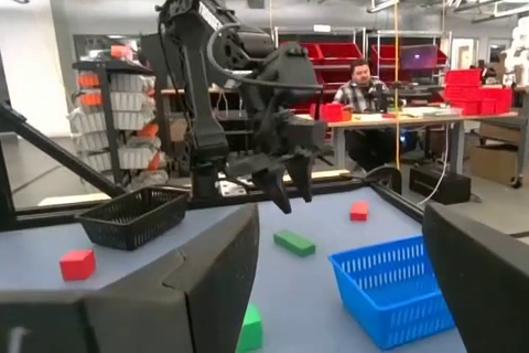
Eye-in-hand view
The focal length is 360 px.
Question: is the green block at pixel (287, 238) left of the jaws
Write 1 for yes and 0 for no.
Answer: 1

Question: The blue tray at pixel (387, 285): how far in front of the fingers, along the direction the hand points? Answer in centimetres. Just the number.
Answer: 25.3

Question: Along the gripper's pointing direction, would the green block at pixel (287, 238) lie beyond a 27 centimetres advance? Write 1 for yes and 0 for no.
Answer: 1

Question: how far left or right do the fingers have to go to be in line with the blue tray
Answer in centimetres. Just the number. Count right as positive.
Answer: +8.6

Question: In this wrist-cam shot, should you move up or down to point straight at the blue tray?
Answer: down

